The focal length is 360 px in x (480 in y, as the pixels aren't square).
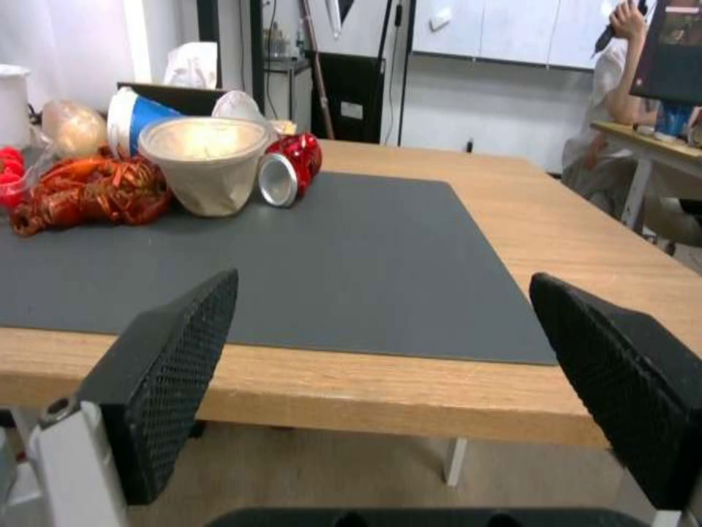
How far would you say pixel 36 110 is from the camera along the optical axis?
2.602 feet

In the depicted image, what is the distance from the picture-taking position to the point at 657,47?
42.16 inches

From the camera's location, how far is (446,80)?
2.751 m

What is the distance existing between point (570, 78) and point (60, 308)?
3.297 metres

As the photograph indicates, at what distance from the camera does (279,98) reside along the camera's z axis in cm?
178.9

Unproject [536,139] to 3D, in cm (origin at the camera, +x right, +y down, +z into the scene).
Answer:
(148.8, -77.1, 289.5)

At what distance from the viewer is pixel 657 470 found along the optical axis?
7.4cm

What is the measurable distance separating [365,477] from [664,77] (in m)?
1.283

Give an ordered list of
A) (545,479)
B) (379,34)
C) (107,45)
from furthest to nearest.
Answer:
(379,34) → (545,479) → (107,45)

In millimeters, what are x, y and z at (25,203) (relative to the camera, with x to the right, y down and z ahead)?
(-332, -47, 353)

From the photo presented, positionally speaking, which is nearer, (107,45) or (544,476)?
(107,45)

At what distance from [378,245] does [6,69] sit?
26.24 inches

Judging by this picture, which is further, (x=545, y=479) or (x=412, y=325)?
(x=545, y=479)

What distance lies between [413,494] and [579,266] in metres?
0.818

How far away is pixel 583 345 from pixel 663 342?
0.017 meters

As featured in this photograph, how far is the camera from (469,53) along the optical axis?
2372mm

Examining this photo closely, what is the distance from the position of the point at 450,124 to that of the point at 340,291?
9.187 ft

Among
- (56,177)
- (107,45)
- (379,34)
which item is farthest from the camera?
(379,34)

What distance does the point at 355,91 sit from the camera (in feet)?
8.757

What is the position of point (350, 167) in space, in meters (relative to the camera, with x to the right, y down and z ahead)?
(-0.006, -0.133, 0.649)

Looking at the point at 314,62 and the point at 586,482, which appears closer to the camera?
the point at 586,482

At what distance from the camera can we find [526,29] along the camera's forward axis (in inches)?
91.08

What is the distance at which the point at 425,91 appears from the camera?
2781 millimetres
